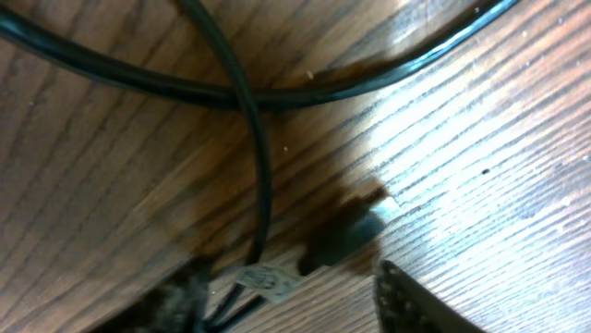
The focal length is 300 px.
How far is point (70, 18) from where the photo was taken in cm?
6.3

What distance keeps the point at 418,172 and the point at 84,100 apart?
87 millimetres

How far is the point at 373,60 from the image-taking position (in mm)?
69

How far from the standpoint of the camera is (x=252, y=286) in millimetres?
99

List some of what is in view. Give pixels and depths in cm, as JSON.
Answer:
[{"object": "small tag", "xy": [263, 278], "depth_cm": 9.8}, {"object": "dark plug", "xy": [343, 237], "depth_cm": 9.0}]

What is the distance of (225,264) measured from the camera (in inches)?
3.78

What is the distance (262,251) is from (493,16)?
8.5cm

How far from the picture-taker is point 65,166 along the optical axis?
3.09 inches

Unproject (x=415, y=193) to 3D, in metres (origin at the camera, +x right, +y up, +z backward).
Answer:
(0.034, -0.008, -0.087)

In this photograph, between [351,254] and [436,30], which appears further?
[351,254]

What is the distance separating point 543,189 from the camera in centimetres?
8.8

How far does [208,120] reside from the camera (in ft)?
0.242

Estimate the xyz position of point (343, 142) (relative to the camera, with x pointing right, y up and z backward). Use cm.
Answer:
(1.2, 0.6, -7.8)

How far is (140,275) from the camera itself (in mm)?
97

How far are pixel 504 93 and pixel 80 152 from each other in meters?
0.109

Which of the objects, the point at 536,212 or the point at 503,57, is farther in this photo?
the point at 536,212
